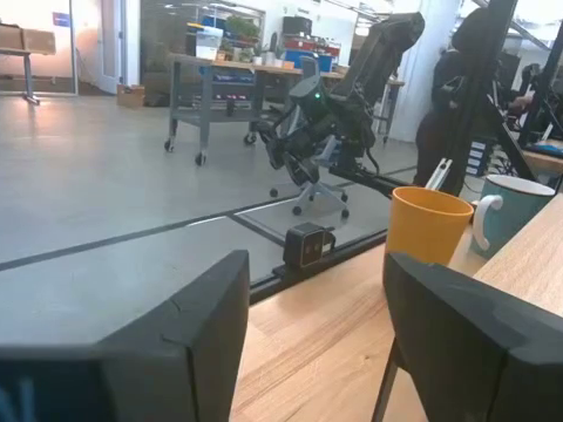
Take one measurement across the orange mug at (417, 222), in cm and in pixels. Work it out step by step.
Actual span ≈ 7.2 cm
Endpoints: (390, 216), (461, 234)
Span in pixels = √((461 − 390)² + (234 − 216)²) = 73 px
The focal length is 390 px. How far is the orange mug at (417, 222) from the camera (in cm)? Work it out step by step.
Distance from the camera = focal length × actual span / span in pixels = 390 × 7.2 / 73 = 38.5 cm
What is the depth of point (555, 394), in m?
0.05
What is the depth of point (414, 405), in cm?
29.5
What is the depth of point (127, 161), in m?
3.49
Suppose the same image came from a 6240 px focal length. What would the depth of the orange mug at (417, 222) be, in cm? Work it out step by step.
Distance from the camera = focal length × actual span / span in pixels = 6240 × 7.2 / 73 = 615.5 cm
